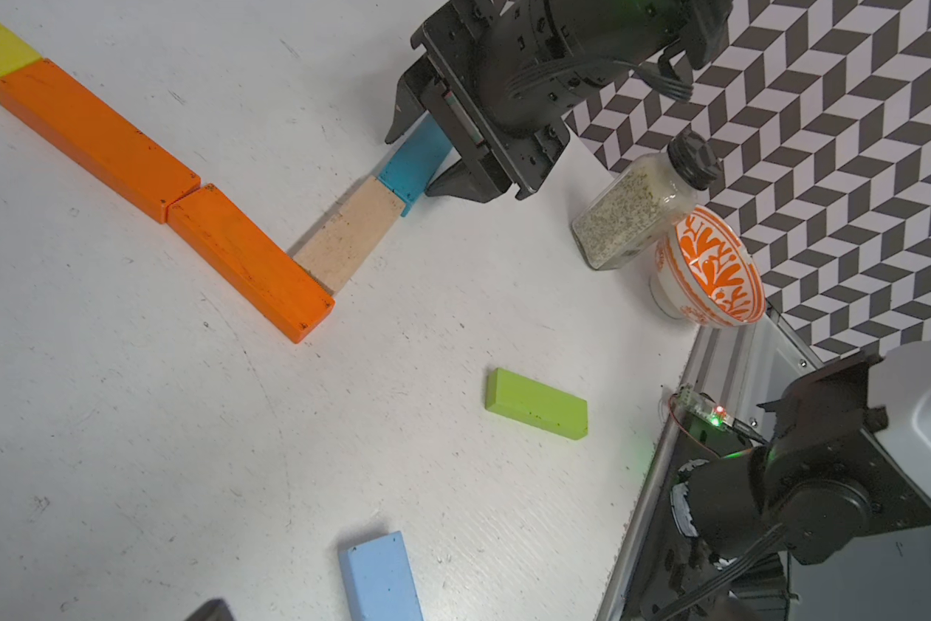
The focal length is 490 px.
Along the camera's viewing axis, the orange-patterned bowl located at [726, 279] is 0.458 m out.
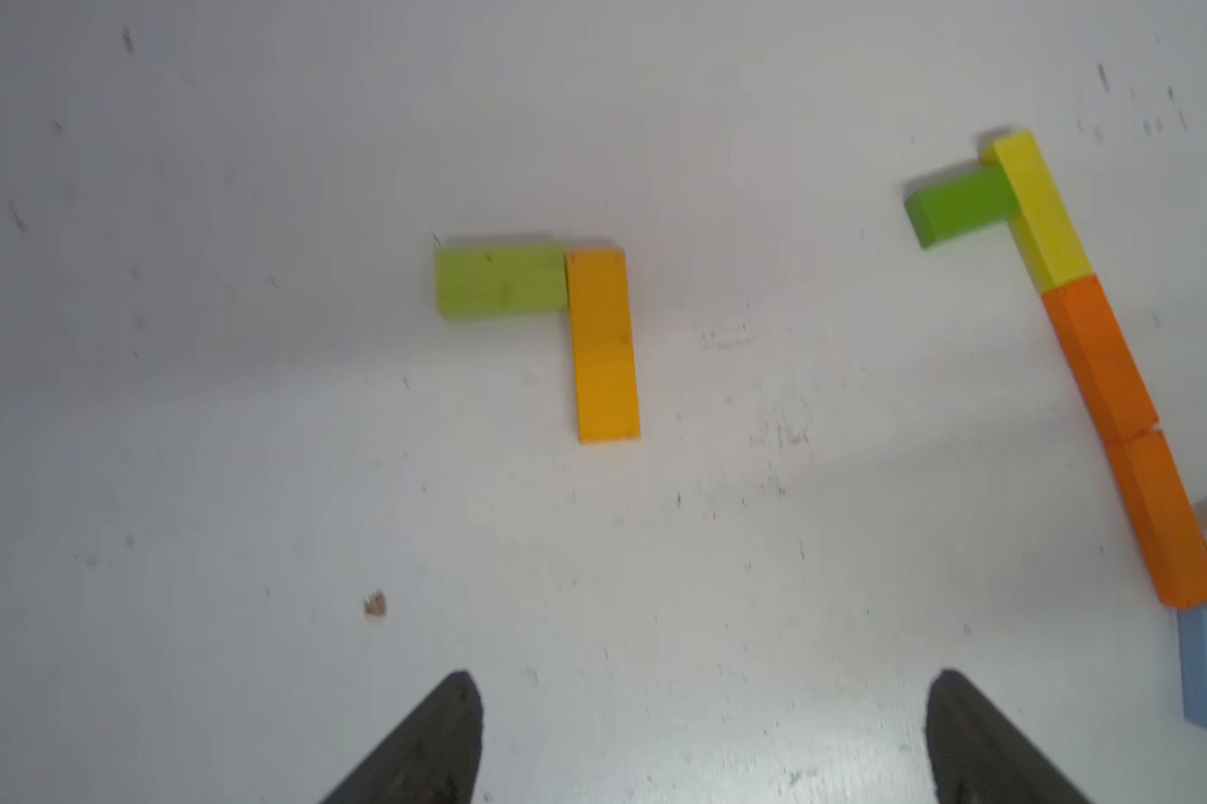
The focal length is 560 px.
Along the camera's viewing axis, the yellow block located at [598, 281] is 0.281 m out.
